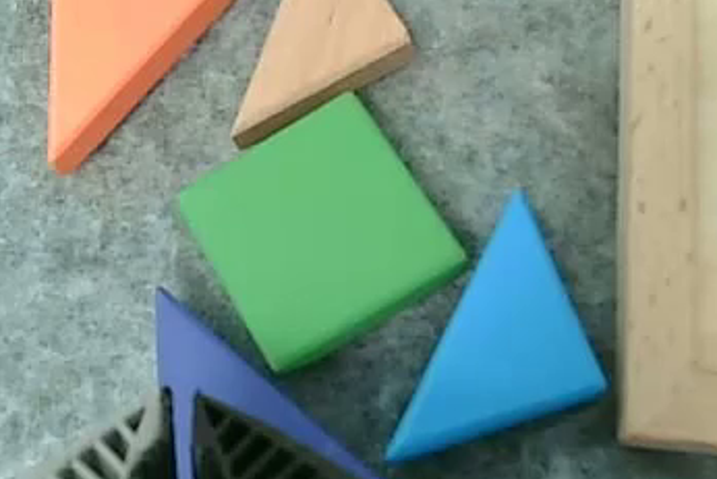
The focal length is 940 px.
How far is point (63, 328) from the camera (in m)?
0.163
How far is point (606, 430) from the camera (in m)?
0.145
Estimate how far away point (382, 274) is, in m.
0.146
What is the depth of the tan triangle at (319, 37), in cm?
16.5
